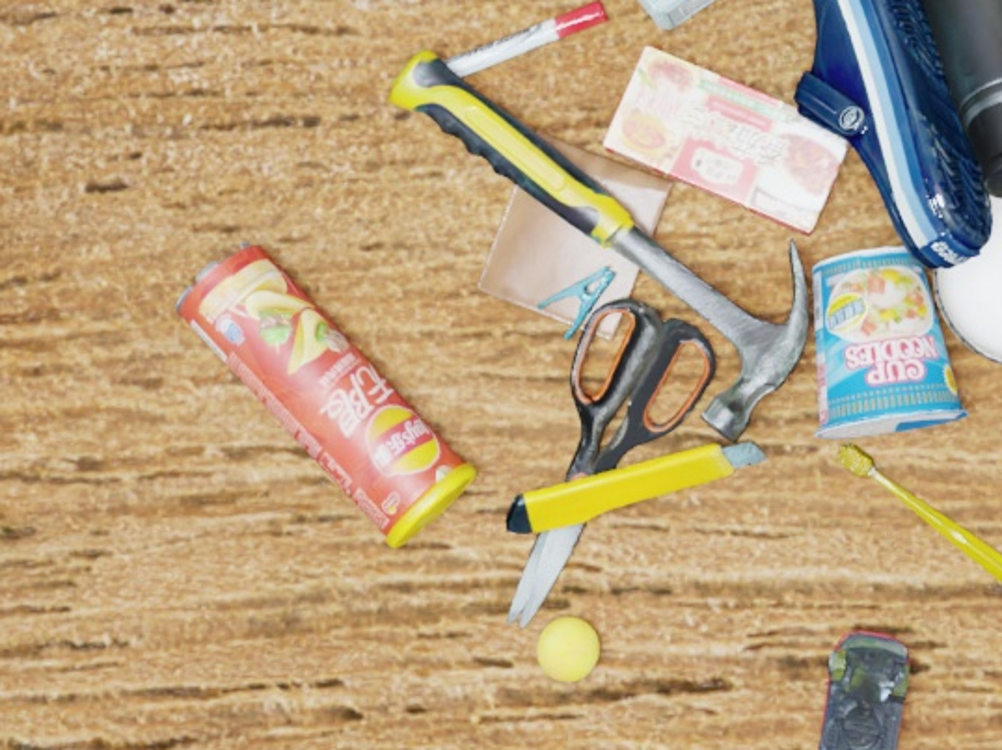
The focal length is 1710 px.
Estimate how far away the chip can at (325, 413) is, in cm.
111.3
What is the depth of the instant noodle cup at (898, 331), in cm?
108.9
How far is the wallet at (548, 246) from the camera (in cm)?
114.3
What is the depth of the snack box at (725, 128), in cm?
114.1
